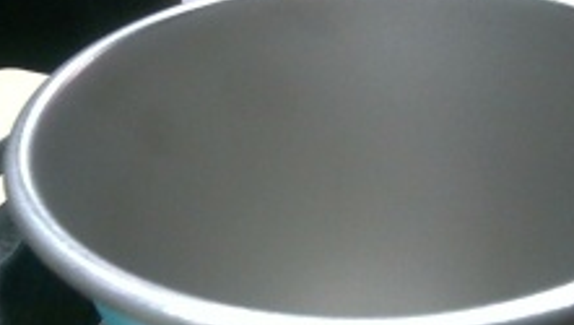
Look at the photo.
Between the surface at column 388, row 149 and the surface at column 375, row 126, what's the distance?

Roughly 5 mm.

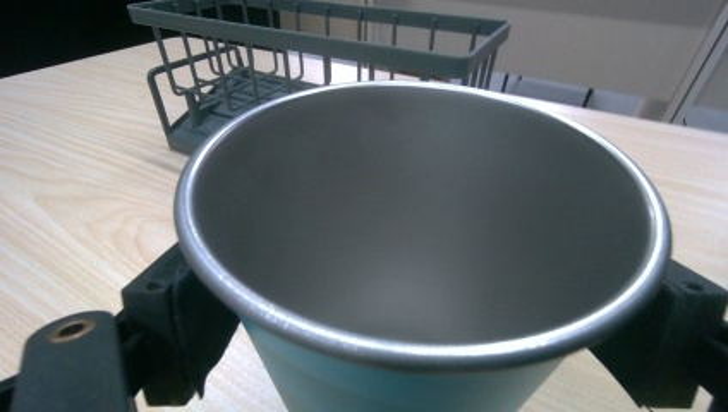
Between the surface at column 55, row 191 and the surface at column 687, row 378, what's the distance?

Roughly 335 mm.

